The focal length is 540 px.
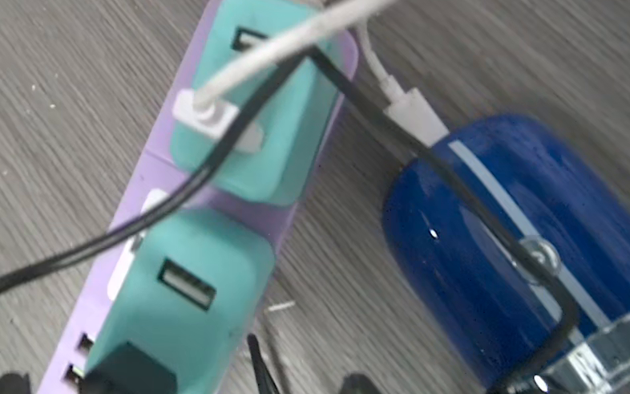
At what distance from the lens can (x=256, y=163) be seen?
0.113 metres

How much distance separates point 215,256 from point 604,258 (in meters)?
0.096

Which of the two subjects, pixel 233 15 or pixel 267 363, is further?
pixel 267 363

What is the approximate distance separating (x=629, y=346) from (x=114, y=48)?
0.169 meters

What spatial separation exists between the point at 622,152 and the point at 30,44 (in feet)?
0.663

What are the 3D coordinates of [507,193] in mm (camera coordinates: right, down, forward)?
(46, -3, 151)

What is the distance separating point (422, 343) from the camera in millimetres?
186

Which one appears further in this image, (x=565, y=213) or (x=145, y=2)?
(x=145, y=2)

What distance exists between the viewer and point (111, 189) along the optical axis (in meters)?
0.186

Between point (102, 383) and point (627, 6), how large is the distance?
17.9 cm

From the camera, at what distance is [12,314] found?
189 mm

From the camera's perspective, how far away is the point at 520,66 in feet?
0.599

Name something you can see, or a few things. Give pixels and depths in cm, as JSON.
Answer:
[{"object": "blue electric shaver", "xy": [533, 240], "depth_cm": 14.9}]

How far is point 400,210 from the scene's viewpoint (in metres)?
0.159

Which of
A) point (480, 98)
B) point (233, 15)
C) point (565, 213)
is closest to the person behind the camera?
point (233, 15)

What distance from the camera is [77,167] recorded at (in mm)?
187

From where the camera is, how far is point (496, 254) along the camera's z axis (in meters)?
0.149

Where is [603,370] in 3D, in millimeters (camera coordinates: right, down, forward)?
(63, 34, 149)
